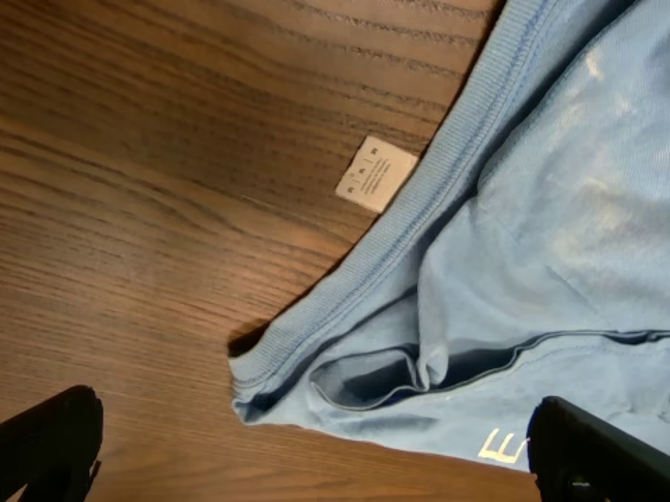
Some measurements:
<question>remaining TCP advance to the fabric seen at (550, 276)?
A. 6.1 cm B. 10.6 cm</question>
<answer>B</answer>
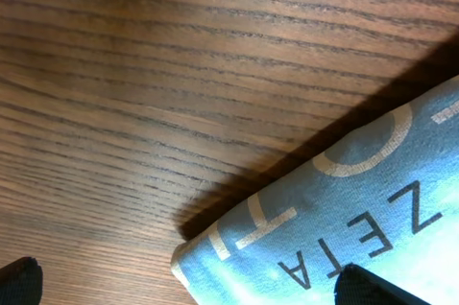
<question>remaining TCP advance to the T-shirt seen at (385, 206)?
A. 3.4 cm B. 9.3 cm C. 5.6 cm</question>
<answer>A</answer>
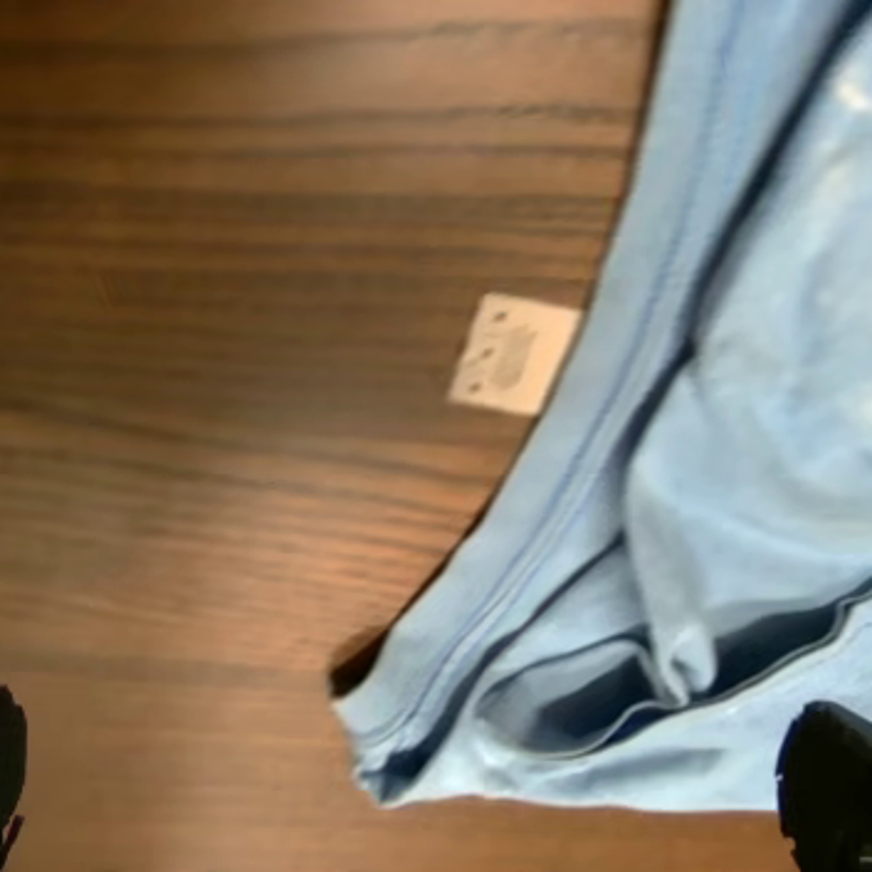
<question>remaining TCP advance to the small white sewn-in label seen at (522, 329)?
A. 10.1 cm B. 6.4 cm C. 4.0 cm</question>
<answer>A</answer>
